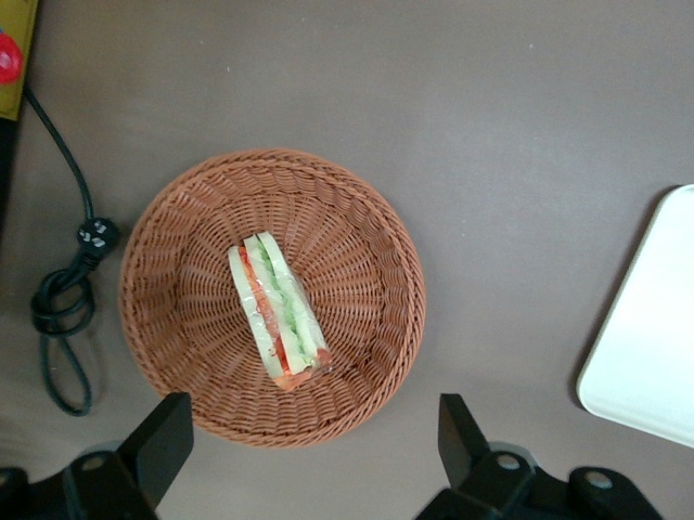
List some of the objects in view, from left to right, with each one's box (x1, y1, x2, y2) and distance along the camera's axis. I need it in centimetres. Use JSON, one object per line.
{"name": "brown wicker basket", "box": [119, 150, 425, 447], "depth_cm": 45.0}
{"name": "wrapped sandwich", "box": [228, 232, 332, 391], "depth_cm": 34.6}
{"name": "white tray", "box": [577, 184, 694, 447], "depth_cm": 46.3}

